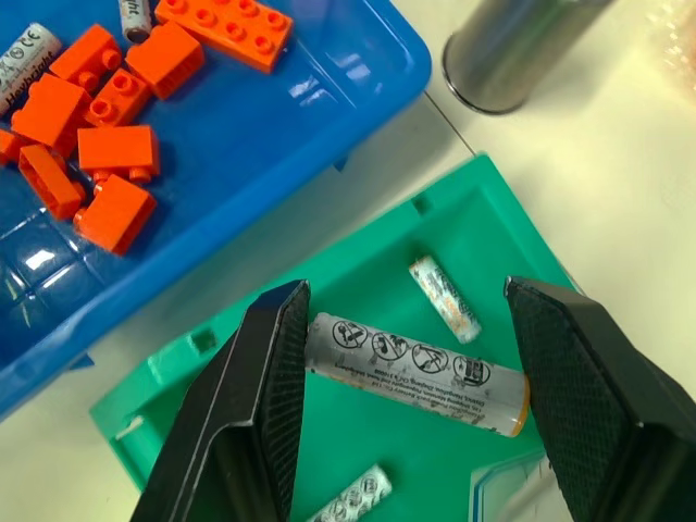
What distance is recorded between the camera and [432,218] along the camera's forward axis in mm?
168

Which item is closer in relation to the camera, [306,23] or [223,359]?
[223,359]

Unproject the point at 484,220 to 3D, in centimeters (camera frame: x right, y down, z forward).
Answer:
(5.8, -1.6, 17.5)

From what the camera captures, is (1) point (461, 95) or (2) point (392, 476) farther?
(1) point (461, 95)

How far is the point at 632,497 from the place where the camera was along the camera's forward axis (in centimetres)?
6.0

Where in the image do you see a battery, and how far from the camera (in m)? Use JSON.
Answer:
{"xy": [417, 373], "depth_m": 0.096}

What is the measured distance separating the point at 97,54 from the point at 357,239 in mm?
162

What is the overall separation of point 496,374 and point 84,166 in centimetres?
19.2

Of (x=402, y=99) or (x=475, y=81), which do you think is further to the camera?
(x=475, y=81)

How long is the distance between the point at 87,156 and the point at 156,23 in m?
0.084

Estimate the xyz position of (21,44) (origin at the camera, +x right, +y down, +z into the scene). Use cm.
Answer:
(-15.0, -10.1, 19.8)

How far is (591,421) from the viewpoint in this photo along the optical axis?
0.065 metres

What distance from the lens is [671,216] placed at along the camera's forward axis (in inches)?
10.72

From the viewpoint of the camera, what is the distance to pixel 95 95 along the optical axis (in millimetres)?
211

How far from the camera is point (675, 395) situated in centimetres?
6.0

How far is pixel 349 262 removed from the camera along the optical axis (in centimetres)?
15.8

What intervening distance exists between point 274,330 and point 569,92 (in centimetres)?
27.9

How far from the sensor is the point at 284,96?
0.750ft
